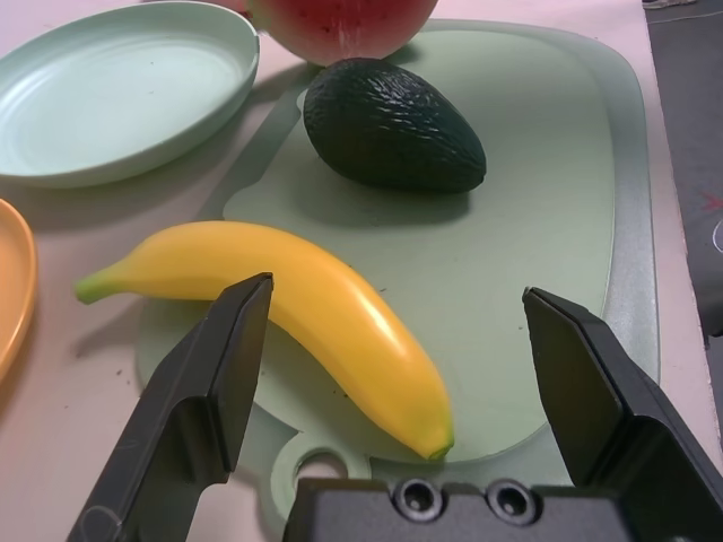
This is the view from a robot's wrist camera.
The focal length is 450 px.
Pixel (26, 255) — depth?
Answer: approximately 0.221 metres
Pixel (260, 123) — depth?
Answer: approximately 0.289 metres
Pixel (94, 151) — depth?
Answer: approximately 0.284 metres
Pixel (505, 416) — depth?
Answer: approximately 0.165 metres
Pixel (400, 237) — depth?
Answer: approximately 0.221 metres
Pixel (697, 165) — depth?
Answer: approximately 1.357 metres
